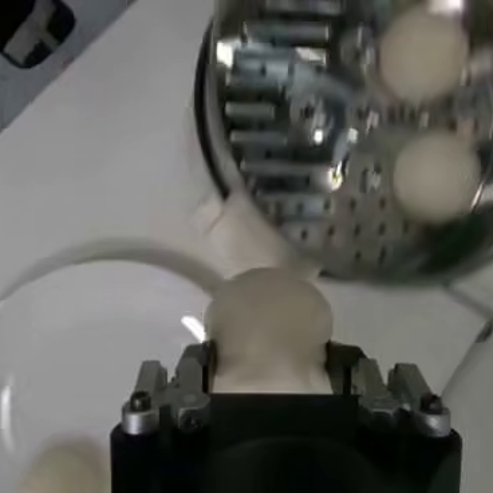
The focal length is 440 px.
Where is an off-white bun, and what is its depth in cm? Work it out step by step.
Location: (425, 40)
Opposite edges: (381, 41), (463, 71)
Size in the image = √((463 − 381)² + (71 − 41)²) = 87 px
True size ≈ 7.4 cm
Distance from the camera = focal length × true size ÷ size in the image = 440 × 7.4 ÷ 87 = 37.4 cm
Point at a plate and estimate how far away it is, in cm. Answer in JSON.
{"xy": [106, 315], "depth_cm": 46.6}
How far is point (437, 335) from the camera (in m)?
0.575
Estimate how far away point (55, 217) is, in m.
0.461
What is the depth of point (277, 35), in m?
0.366
